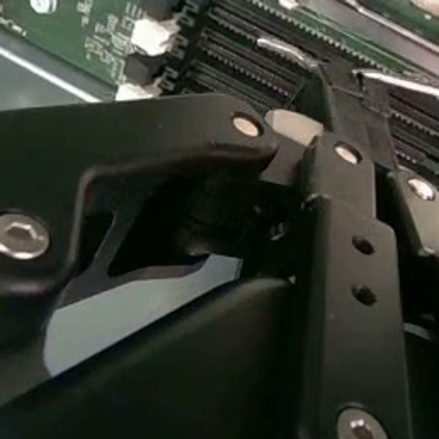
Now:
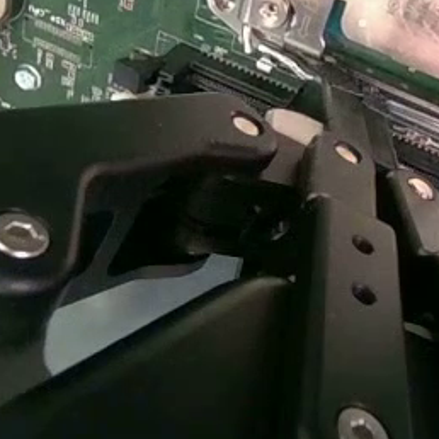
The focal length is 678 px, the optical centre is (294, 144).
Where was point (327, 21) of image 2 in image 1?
out of view
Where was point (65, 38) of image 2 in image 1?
out of view
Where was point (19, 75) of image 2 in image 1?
out of view
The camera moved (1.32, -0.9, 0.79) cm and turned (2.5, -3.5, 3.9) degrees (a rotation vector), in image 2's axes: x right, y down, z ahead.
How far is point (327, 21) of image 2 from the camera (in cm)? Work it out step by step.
Same point in image 1: out of view, so can't triangulate
Estimated depth ≈ 14.4 cm
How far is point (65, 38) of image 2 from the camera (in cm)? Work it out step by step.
Same point in image 1: out of view, so can't triangulate
Estimated depth ≈ 18.0 cm
